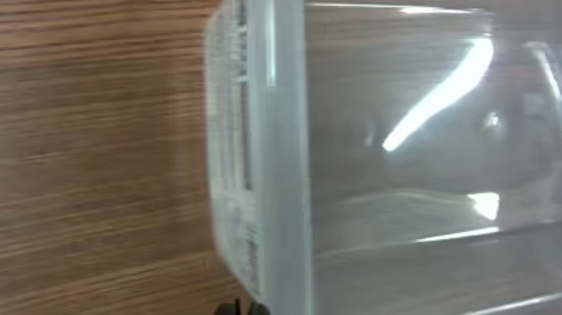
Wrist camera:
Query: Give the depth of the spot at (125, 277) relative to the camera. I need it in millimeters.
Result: Around 179 mm
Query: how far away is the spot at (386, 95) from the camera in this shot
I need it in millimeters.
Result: Around 220 mm
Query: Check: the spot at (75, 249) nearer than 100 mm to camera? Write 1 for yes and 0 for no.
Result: 0
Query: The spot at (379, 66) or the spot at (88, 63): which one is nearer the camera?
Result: The spot at (88, 63)
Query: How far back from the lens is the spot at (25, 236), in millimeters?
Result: Around 164 mm
